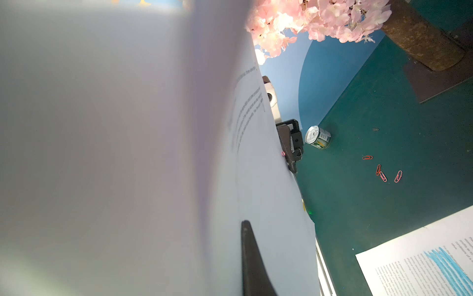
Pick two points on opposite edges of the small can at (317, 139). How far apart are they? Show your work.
Physical size ≈ 6.9 cm
Opposite edges: (314, 146), (322, 129)
Size in pixels = √((322 - 314)² + (146 - 129)²) = 19 px
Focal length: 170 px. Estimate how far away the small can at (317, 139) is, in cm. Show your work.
Depth = focal length · physical size / size in pixels = 170 · 6.9 / 19 = 61.7 cm
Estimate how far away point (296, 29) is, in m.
0.327
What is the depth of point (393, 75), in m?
0.503
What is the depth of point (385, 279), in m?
0.352
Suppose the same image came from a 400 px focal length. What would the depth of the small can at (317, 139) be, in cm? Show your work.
Depth = focal length · physical size / size in pixels = 400 · 6.9 / 19 = 145.3 cm
